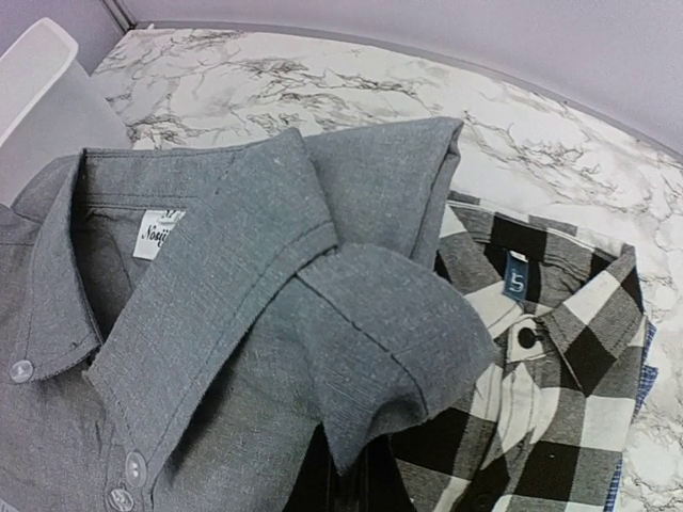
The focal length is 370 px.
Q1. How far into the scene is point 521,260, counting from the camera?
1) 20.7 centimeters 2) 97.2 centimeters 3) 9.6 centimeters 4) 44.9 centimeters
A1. 1

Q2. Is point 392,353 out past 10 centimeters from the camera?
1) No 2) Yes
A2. 1

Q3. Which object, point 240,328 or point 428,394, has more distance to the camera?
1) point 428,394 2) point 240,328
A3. 2

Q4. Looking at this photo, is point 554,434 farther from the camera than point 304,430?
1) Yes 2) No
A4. 1

